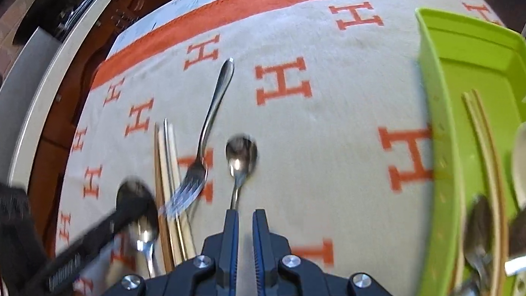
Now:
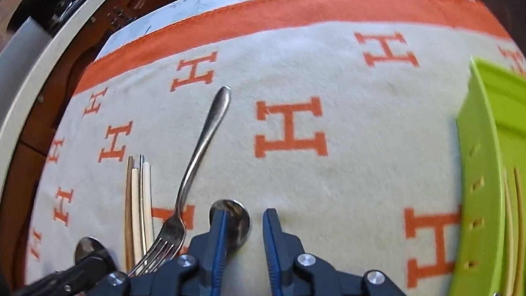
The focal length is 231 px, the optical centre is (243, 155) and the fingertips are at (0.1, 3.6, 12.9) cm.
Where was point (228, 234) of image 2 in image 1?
[241, 158]
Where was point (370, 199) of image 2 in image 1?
[349, 122]
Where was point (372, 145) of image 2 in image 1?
[346, 85]
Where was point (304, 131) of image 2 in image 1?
[293, 82]
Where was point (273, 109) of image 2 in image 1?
[268, 70]
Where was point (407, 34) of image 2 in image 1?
[374, 1]
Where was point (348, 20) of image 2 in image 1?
out of view
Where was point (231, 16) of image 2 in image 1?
[227, 6]
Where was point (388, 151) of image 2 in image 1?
[360, 88]
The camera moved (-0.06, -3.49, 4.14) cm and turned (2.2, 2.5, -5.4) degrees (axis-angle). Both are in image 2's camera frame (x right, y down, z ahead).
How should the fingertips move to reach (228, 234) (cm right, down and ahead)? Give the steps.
Match in image 1: (241, 158)
Lens distortion: small
With the camera's turn undone = (241, 158) rotated by (-2.2, -2.5, 5.4) degrees = (230, 166)
Parallax in y = 166 - 234 = -68 px
Pixels from centre = 166 - 155 = 11 px
Depth = (focal length * move down - pixels from centre * move ahead) / parallax = (231 * (-3.49) - 11 * 4.14) / (-68) = (-806.19 - 45.54) / (-68) = -851.73 / (-68) = 12.5 cm
Right of the camera = (x - centre x) * depth / focal length = (228 - 243) * 12.5 / 231 = -0.8 cm
Down from the camera = (y - centre y) * depth / focal length = (234 - 155) * 12.5 / 231 = 4.3 cm
From the fingertips = (right, down, depth) - fingertips = (-0.8, 4.3, 12.5) - (0.1, 3.6, 12.9) = (-0.9, 0.7, -0.4) cm
Between the fingers? yes
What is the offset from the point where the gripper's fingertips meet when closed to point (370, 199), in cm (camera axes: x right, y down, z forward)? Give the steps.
Match in image 1: (349, 122)
Lens distortion: too large to triangulate
Depth: about 11.2 cm
Right of the camera: about 7.0 cm
Down from the camera: about 2.4 cm
From the fingertips = (right, down, depth) - fingertips = (7.0, 2.4, 11.2) - (0.1, 3.6, 12.9) = (6.9, -1.2, -1.7) cm
Between the fingers? no
